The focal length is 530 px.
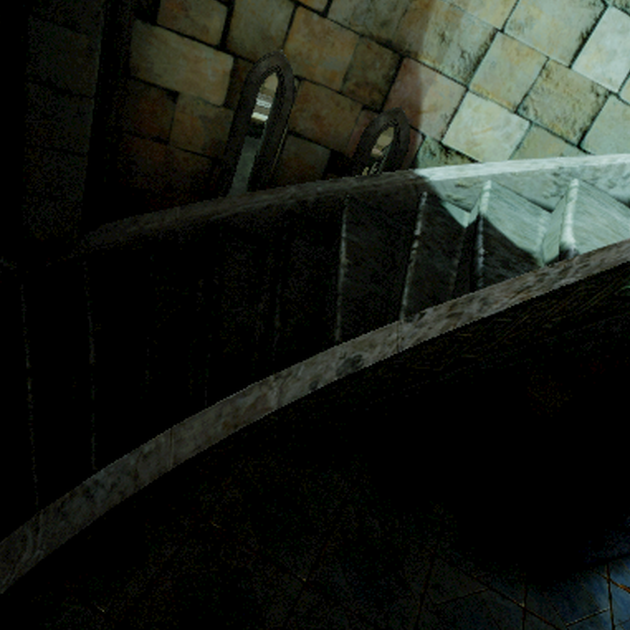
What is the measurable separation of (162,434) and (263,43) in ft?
9.24

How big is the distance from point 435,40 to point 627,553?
5.40 metres

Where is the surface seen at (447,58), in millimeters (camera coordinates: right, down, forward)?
(955, -1803, 3893)

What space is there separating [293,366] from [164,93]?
2.58m

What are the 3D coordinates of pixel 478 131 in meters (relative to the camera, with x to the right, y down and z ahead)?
(1.24, -1.36, 4.05)

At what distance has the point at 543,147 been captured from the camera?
397 cm

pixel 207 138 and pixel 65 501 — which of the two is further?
pixel 207 138

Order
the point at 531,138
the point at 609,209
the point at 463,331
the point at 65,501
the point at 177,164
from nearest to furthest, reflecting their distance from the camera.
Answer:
the point at 463,331
the point at 65,501
the point at 609,209
the point at 531,138
the point at 177,164

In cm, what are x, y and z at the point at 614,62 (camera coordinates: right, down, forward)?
(203, -169, 361)

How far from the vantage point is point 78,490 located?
2.62m

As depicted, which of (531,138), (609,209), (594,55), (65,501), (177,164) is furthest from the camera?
(177,164)

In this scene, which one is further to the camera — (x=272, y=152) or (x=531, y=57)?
(x=272, y=152)

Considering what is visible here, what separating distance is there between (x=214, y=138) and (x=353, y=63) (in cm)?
116

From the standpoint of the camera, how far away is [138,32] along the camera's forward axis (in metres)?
3.73

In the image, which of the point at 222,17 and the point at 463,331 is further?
the point at 222,17

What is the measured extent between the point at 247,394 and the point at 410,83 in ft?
9.16

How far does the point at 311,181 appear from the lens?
14.6 ft

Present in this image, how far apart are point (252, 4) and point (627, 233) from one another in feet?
9.19

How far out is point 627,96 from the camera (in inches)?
143

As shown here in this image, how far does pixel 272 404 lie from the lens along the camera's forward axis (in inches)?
87.9

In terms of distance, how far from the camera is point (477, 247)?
263 cm

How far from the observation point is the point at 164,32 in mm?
3751

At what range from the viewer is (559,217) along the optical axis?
3.14 metres
